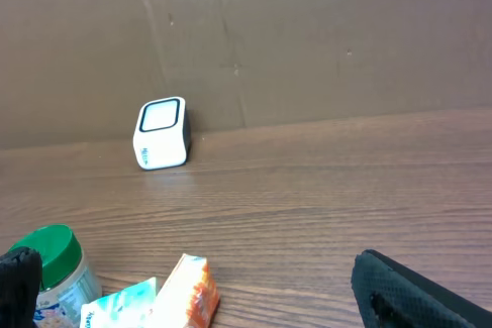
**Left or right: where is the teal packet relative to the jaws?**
left

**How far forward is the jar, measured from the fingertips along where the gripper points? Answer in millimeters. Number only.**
133

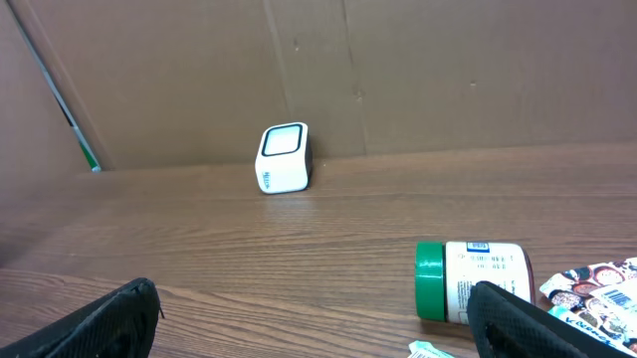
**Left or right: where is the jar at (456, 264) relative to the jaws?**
right

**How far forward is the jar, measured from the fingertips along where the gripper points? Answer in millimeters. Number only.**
134

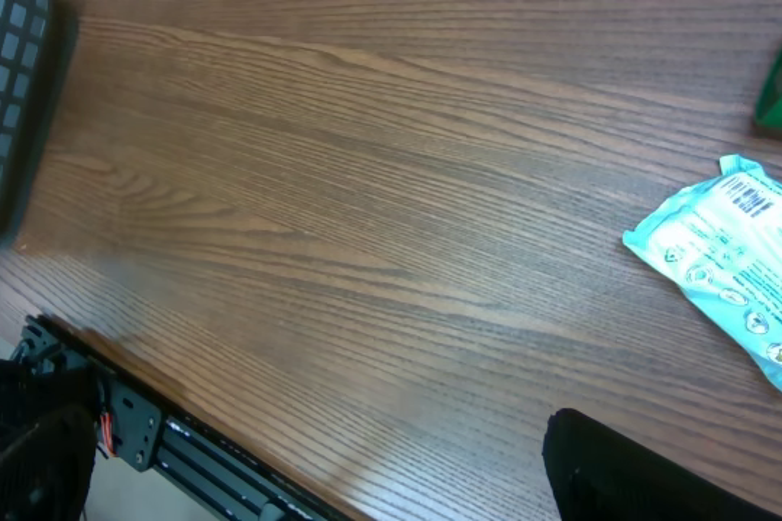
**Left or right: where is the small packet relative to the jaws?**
right

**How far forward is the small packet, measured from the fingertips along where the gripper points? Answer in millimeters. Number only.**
172

